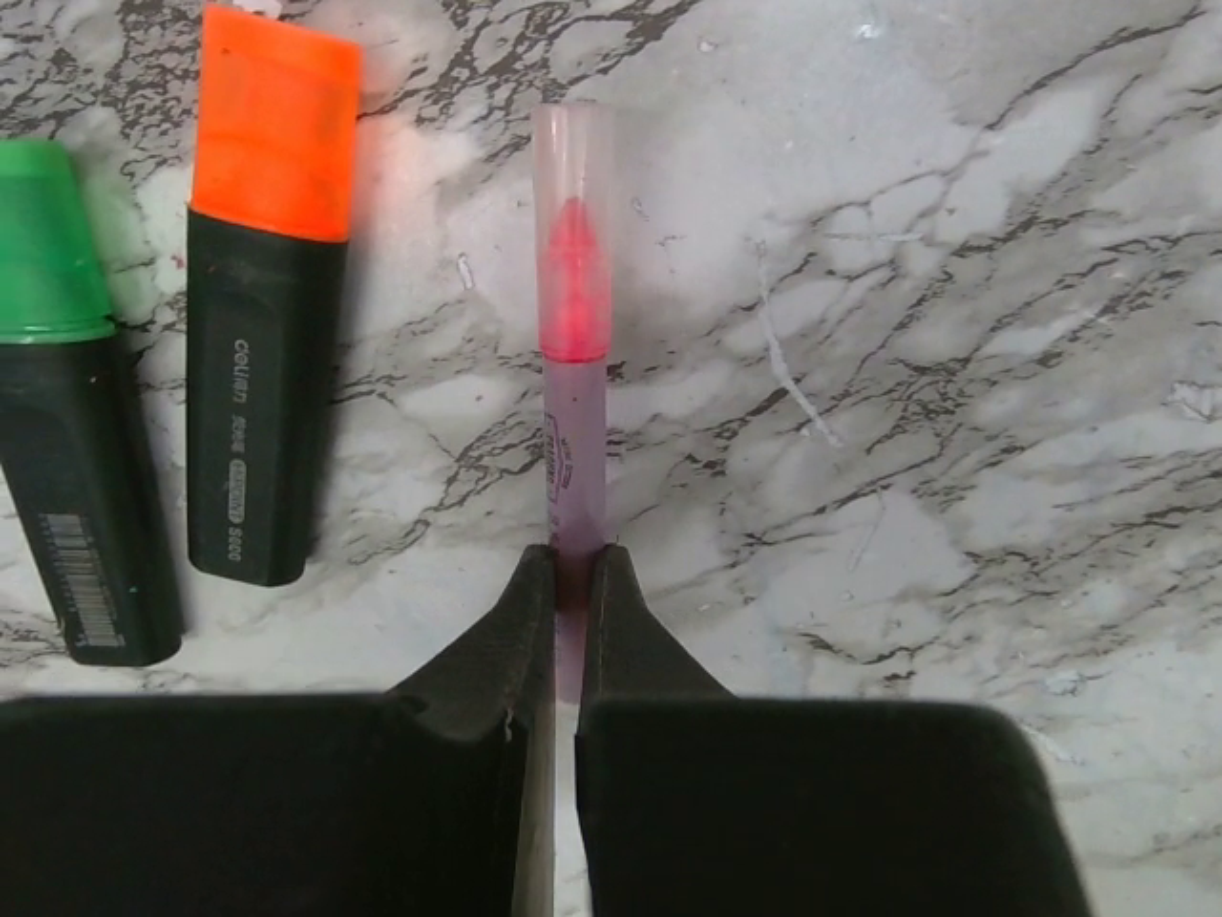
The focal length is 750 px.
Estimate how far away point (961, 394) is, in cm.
15.0
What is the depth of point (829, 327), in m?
0.146
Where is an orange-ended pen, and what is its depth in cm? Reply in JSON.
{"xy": [270, 214], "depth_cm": 12.5}
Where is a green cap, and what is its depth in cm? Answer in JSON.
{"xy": [52, 287], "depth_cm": 13.3}
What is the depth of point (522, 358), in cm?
15.0
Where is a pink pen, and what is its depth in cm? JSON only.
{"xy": [569, 132], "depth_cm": 11.9}
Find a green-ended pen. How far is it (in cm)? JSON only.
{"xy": [73, 444], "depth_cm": 14.3}
